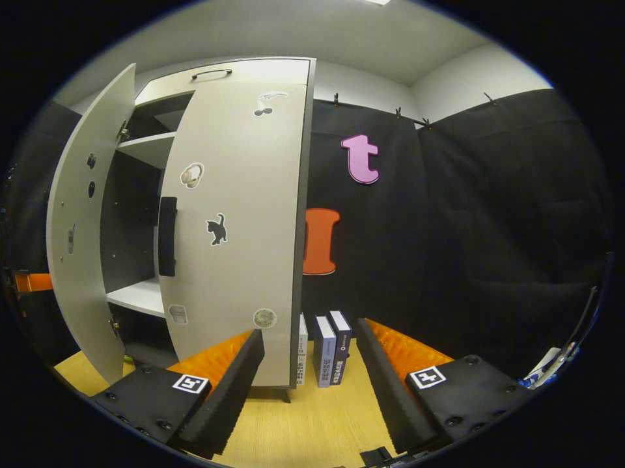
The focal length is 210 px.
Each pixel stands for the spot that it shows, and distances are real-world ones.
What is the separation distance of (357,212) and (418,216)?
0.347 meters

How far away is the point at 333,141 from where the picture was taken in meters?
0.968

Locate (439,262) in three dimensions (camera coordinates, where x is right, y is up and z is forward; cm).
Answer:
(65.0, -15.9, 92.0)

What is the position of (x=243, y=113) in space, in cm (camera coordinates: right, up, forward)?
(-15.1, 31.2, 38.0)

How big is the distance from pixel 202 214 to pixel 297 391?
650 millimetres

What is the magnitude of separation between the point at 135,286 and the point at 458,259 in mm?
1368

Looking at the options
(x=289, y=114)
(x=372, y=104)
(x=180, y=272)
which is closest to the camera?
(x=180, y=272)

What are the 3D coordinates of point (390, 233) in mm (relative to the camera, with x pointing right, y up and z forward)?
(380, 7, 970)

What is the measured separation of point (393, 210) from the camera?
0.981 m

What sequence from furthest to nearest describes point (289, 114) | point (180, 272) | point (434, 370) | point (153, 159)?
point (153, 159)
point (289, 114)
point (180, 272)
point (434, 370)

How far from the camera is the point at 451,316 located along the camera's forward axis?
30.54 inches

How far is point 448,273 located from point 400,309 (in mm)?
320

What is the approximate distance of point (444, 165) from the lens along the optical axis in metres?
0.930

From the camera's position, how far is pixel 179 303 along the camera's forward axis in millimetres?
349

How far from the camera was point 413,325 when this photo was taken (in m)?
0.946

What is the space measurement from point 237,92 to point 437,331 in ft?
4.411

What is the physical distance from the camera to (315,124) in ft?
3.139

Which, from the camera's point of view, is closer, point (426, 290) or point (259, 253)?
point (259, 253)

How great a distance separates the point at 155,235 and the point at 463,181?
4.716 feet

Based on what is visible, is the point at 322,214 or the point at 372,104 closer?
the point at 322,214

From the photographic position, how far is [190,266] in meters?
0.355

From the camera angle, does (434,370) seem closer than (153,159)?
Yes

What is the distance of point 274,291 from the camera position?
38.8cm
